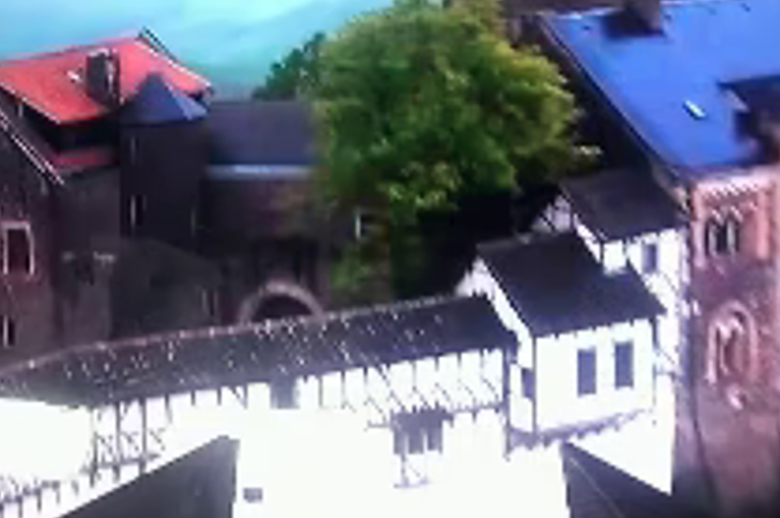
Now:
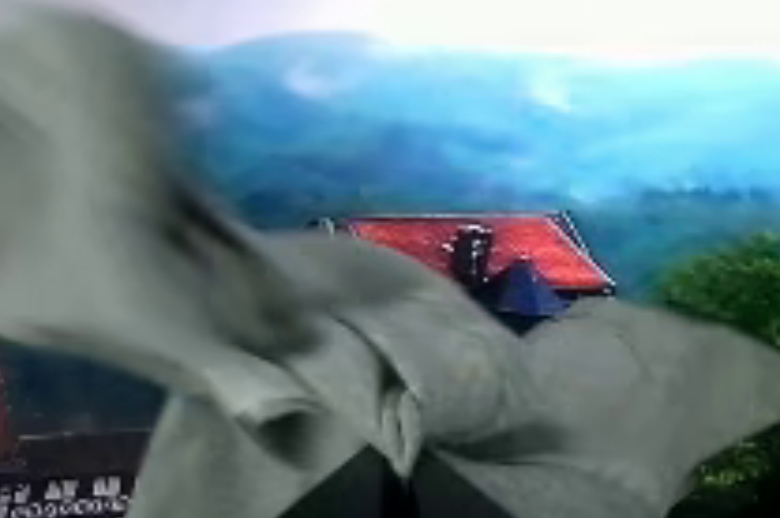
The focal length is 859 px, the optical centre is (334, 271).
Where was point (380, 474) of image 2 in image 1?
on the gripper
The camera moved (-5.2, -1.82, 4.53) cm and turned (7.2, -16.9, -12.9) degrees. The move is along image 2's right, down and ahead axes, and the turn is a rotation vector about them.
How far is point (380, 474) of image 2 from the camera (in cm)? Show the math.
Match in image 1: it moves with the camera, so can't triangulate
Depth by eye ≈ 14.1 cm
